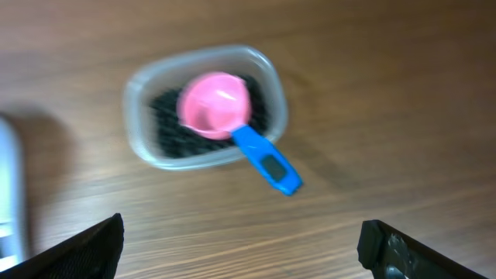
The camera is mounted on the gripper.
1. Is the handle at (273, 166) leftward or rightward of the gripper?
Right
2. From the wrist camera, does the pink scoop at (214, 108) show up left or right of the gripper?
Left
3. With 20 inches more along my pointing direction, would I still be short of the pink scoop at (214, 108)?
No
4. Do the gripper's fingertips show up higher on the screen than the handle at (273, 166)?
No
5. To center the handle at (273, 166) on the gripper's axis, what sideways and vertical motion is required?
1.0 inches to the right / 1.8 inches down
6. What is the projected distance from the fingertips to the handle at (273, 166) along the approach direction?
4.9 inches
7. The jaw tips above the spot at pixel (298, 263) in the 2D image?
Yes
